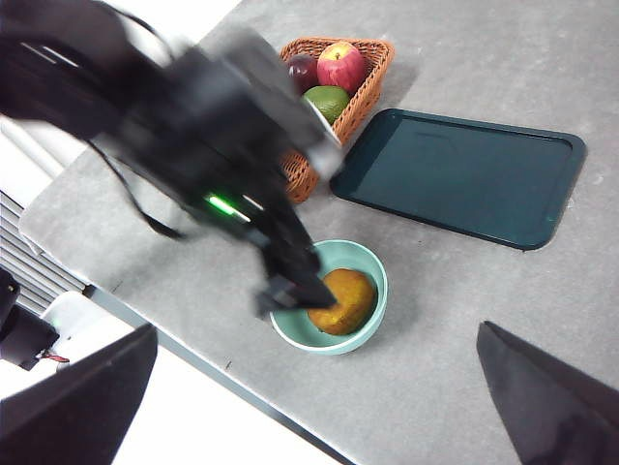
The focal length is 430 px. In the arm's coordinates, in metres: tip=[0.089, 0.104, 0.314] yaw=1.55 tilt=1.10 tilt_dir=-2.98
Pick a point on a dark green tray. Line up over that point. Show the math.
Dark green tray: at (495, 183)
Where the gripper would land: below the picture
Offset right in the picture ≈ 0.112 m
Offset up in the picture ≈ 0.305 m
Picture right, in the arm's axes = (cos(yaw), sin(yaw)) = (cos(1.55), sin(1.55)) = (0.021, 1.000)
Picture up, in the arm's axes = (-sin(yaw), cos(yaw)) = (-1.000, 0.021)
Move = offset right · picture right + offset up · picture up = 0.112 · (0.021, 1.000) + 0.305 · (-1.000, 0.021) = (-0.303, 0.118) m
Goal = tip + move = (0.089, 0.104) + (-0.303, 0.118) = (-0.214, 0.222) m
Distance to move = √((-0.303)² + 0.118²) = 0.325 m
Lined up before the move (within 0.02 m)? 0.325 ≥ 0.02, so no
